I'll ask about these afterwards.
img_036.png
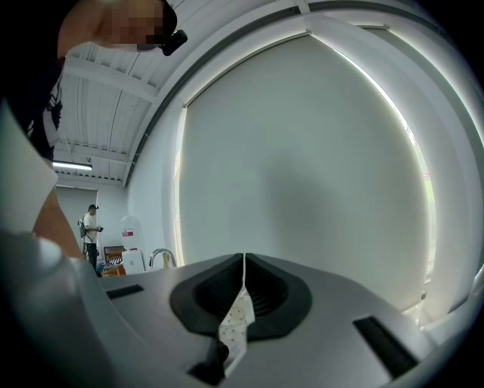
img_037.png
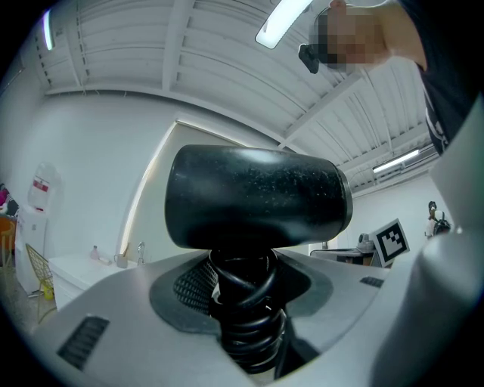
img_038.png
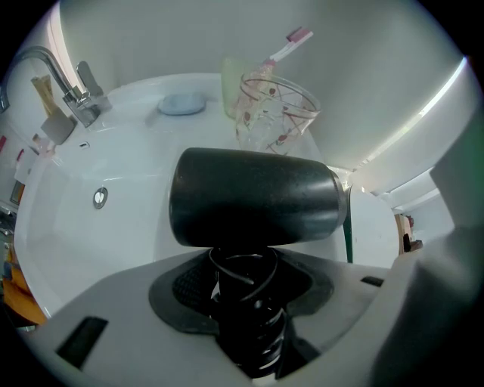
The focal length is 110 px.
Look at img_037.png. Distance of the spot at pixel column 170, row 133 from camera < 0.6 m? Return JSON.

{"estimate": false}

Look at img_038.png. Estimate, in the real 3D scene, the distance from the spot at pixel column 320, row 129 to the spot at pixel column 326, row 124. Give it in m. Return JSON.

{"estimate_m": 0.035}

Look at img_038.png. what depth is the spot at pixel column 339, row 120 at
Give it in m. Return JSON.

{"estimate_m": 0.362}

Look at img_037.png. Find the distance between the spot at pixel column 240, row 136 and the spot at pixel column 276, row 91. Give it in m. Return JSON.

{"estimate_m": 0.843}

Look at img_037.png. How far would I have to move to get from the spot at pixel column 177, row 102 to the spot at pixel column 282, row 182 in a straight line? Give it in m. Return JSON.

{"estimate_m": 2.047}

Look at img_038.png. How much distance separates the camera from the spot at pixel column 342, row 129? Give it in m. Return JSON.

{"estimate_m": 0.405}

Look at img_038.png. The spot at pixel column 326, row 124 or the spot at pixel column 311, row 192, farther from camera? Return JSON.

{"estimate": "spot at pixel column 326, row 124"}

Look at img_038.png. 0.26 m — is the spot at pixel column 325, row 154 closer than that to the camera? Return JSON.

{"estimate": false}

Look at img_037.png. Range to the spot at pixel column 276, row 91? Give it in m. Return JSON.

{"estimate_m": 1.233}

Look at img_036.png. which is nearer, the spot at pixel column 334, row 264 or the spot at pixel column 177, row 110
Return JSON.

{"estimate": "spot at pixel column 334, row 264"}

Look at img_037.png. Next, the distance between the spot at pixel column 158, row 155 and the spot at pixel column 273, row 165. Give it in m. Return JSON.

{"estimate_m": 1.556}

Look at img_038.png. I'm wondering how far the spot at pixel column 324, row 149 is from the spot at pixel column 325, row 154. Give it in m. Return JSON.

{"estimate_m": 0.044}

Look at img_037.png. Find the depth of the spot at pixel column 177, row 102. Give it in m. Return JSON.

{"estimate_m": 1.288}

